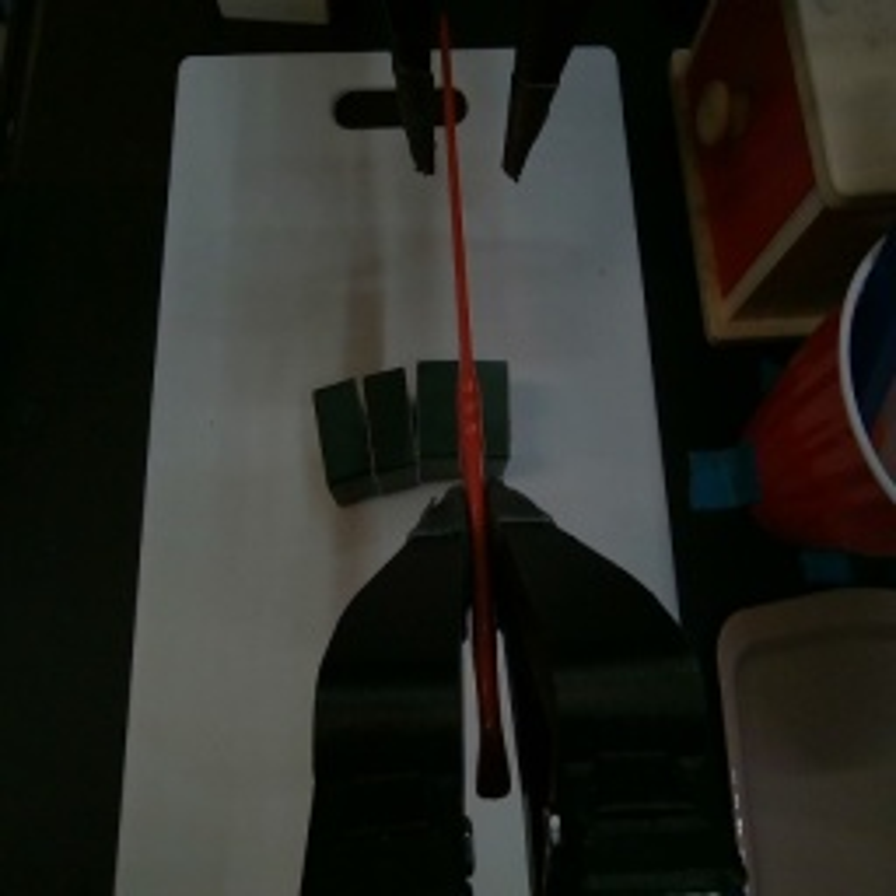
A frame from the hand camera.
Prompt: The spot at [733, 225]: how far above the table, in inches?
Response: 1.3in

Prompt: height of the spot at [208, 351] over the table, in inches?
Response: 0.0in

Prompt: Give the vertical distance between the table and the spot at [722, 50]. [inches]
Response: 2.1in

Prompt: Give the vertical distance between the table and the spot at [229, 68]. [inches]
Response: 0.0in

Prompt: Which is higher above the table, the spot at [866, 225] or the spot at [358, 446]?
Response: the spot at [866, 225]

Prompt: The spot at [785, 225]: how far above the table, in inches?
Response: 2.8in

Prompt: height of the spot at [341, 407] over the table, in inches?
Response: 1.4in

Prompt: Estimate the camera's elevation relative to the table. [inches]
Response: 11.0in

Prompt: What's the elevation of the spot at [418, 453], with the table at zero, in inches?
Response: 1.3in

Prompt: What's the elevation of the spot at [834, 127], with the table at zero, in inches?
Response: 4.1in

